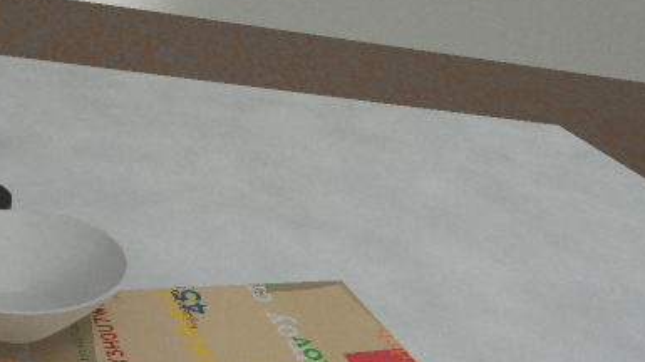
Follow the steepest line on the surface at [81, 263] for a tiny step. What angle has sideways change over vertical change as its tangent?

42 degrees

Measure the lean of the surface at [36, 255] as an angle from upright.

43 degrees

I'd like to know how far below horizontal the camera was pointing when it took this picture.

20 degrees

